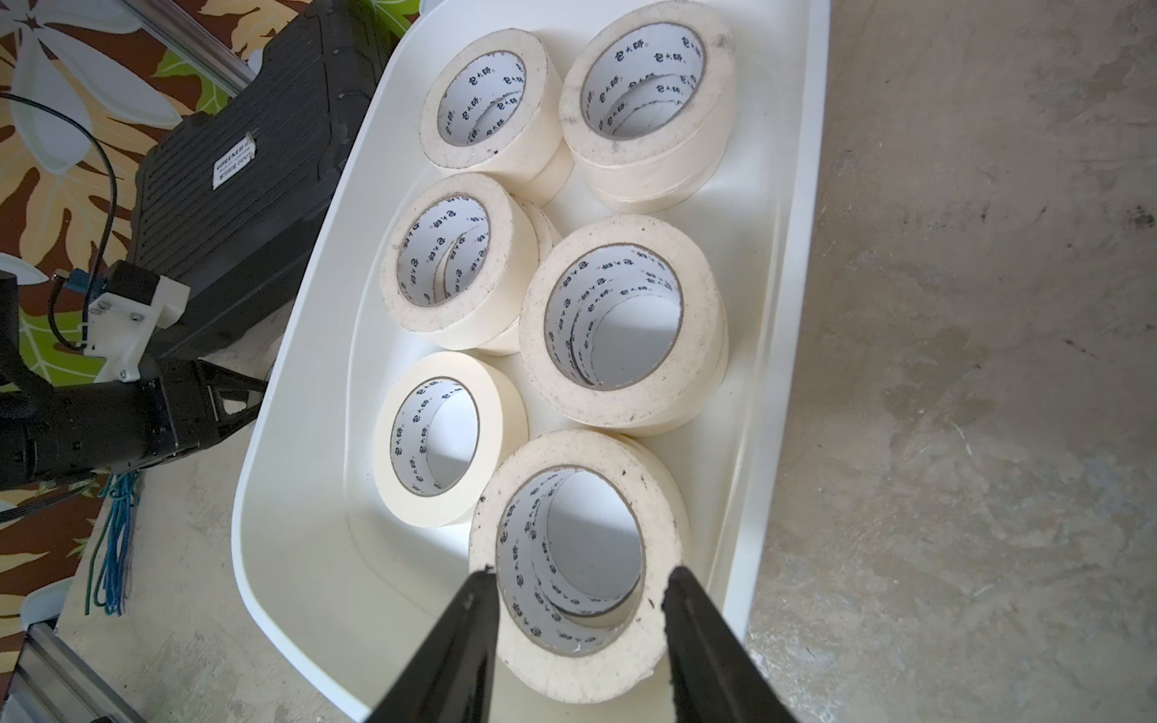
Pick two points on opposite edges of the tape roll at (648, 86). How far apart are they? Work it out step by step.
Physical span ≈ 11.3 cm
Edge pixels: (560, 106), (735, 106)
Span in pixels = 735 − 560 = 175 px
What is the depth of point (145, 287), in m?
0.316
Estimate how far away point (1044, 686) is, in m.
0.183
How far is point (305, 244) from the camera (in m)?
0.394
